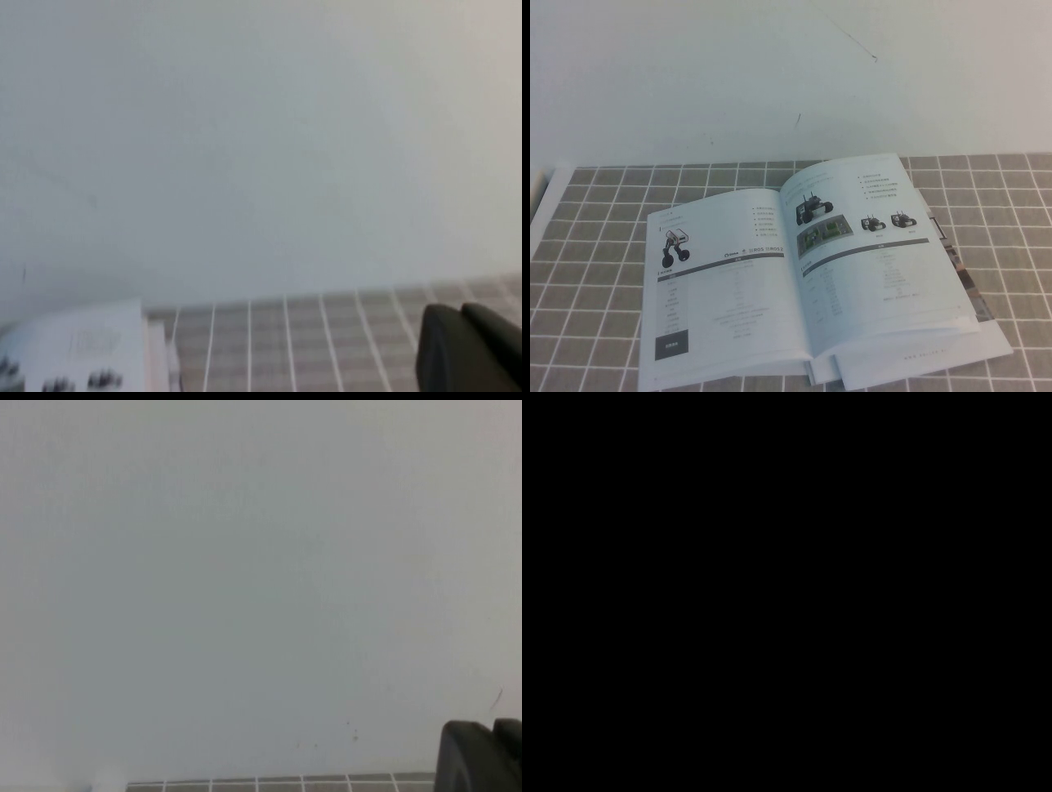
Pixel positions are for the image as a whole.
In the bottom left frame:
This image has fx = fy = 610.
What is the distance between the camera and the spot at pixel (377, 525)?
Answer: The depth is 54.5 cm.
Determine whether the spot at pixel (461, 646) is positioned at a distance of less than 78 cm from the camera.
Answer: yep
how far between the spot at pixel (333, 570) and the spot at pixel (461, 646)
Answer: Close to 16.2 cm.
